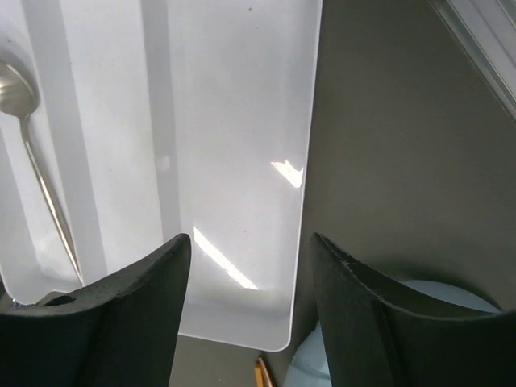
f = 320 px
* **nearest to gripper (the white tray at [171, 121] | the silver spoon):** The white tray
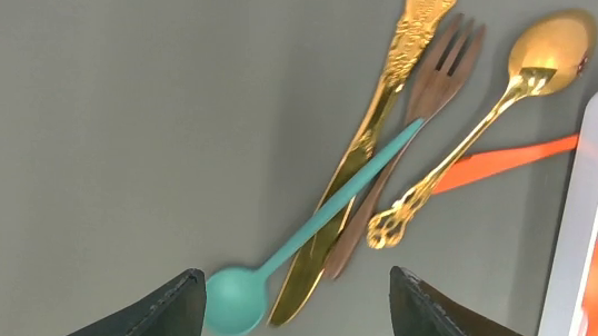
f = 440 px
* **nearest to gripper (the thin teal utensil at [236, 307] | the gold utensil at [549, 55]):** The thin teal utensil
